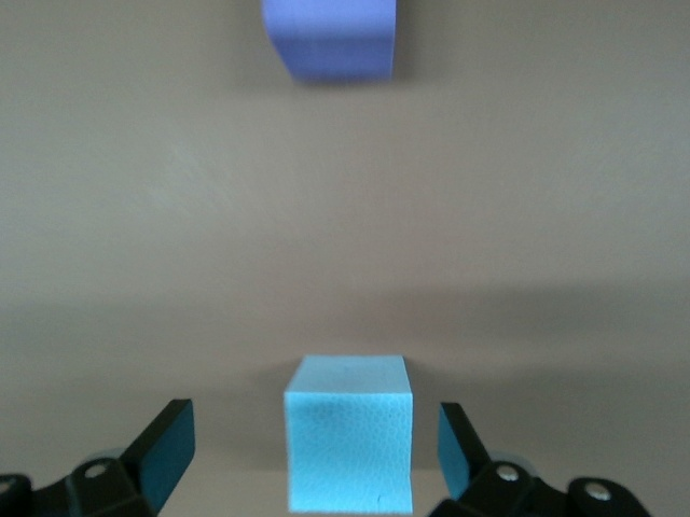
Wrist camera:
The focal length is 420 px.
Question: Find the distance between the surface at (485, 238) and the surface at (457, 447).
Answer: Around 15.0 cm.

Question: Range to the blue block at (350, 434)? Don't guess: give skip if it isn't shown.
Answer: Around 19.1 cm.

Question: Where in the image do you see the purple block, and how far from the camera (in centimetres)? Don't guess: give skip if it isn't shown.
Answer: (330, 38), 19.4 cm

